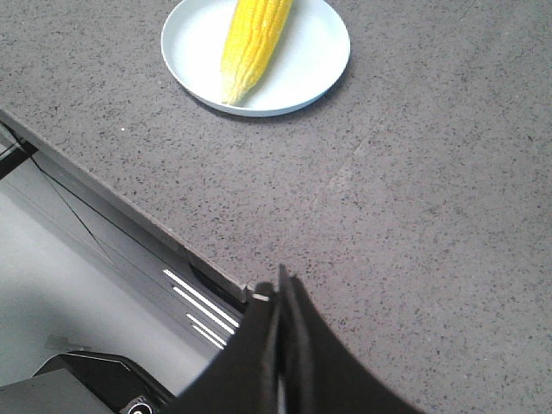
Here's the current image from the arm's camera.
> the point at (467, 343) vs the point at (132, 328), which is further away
the point at (132, 328)
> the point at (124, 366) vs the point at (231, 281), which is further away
the point at (124, 366)
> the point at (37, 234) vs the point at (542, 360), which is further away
the point at (37, 234)
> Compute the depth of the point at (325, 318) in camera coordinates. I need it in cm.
30.8cm
